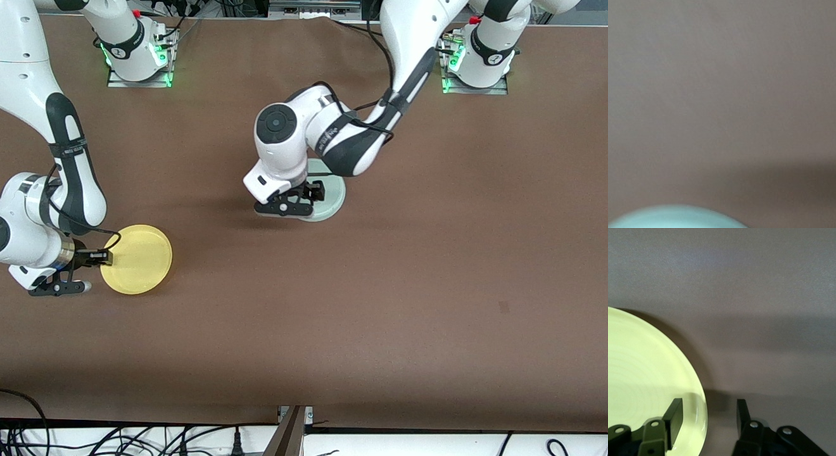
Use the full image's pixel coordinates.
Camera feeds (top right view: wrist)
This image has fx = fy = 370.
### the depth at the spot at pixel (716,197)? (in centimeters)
25.9 centimeters

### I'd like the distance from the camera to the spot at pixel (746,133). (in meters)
0.255 meters

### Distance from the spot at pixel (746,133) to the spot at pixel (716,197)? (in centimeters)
5.0 centimeters

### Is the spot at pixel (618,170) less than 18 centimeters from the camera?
nope

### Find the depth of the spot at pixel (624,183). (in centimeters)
26.3 centimeters

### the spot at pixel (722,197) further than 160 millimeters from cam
yep

